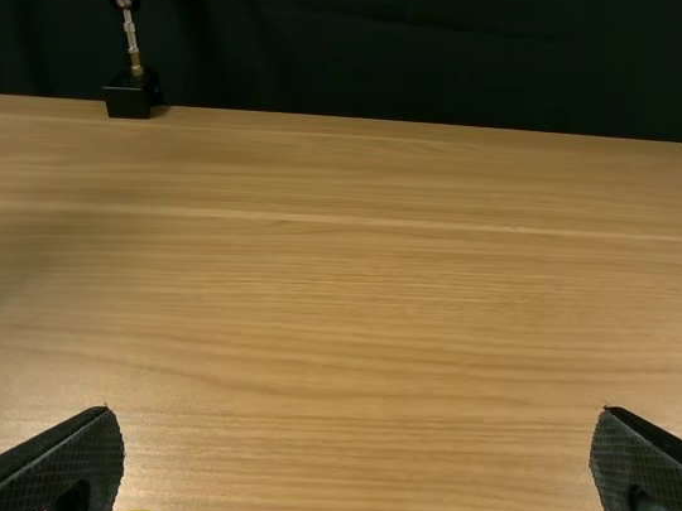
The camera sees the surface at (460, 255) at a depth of 387 millimetres.
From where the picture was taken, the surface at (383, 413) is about 265 millimetres away.
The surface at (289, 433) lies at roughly 253 millimetres from the camera.
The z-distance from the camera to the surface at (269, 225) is 404 millimetres.
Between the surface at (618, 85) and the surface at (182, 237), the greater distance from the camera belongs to the surface at (618, 85).
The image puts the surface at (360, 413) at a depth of 265 millimetres.
